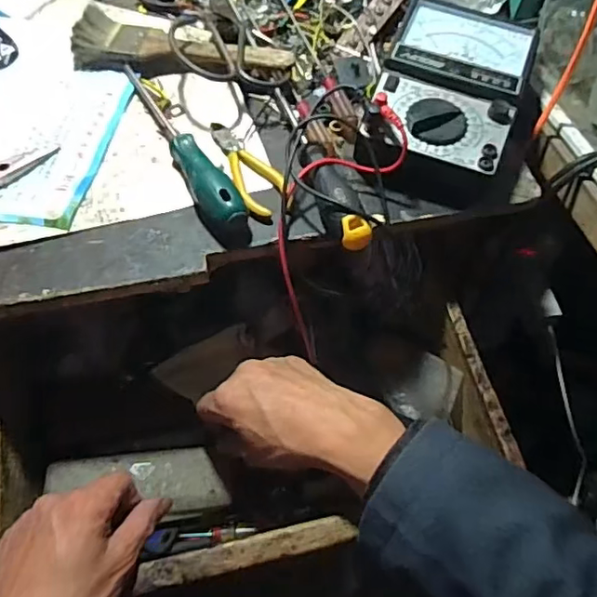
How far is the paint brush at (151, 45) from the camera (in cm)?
48.8
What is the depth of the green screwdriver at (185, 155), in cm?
44.8
